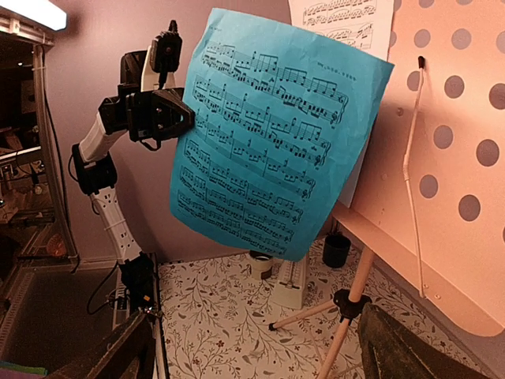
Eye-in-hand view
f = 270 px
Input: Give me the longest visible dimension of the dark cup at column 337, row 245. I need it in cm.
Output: 12.0 centimeters.
